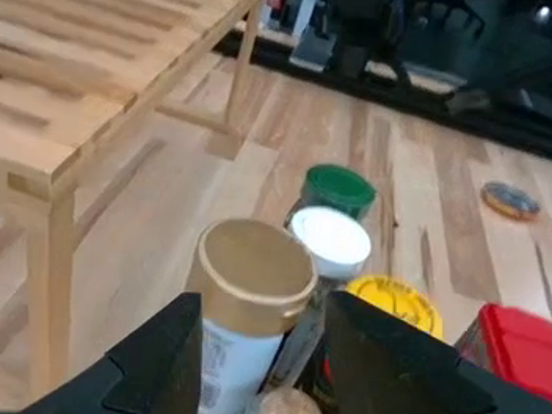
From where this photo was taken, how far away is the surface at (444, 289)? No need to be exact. 0.45 m.
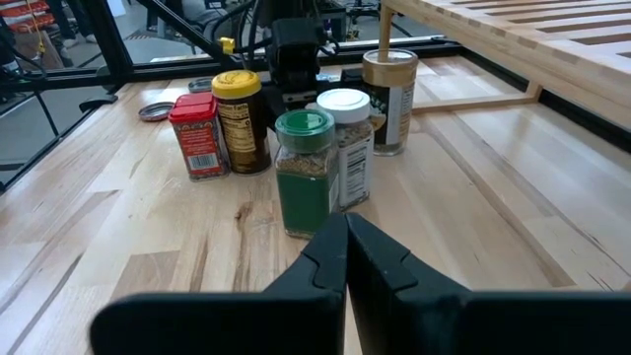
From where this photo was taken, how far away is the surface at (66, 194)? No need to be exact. 0.36 m.
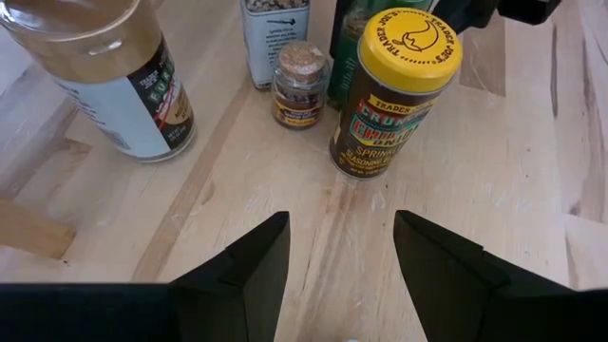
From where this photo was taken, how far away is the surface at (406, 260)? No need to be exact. 0.09 m.
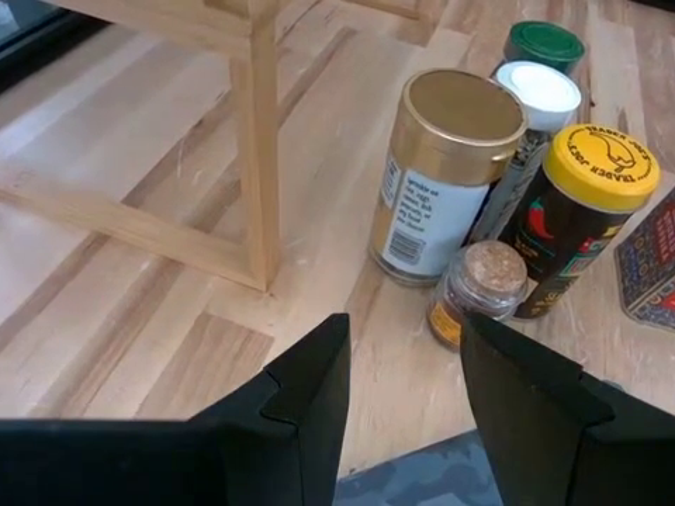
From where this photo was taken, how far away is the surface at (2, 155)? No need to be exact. 0.33 m.
